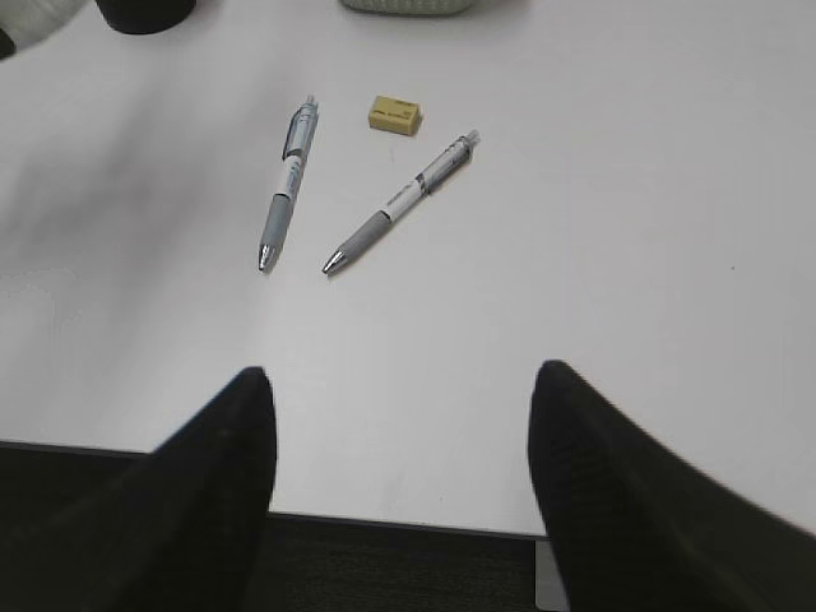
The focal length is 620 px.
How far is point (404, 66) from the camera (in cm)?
47.1
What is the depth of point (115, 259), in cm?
39.5
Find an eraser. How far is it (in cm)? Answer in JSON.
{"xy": [392, 115], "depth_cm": 43.4}
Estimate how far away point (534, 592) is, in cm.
94.0
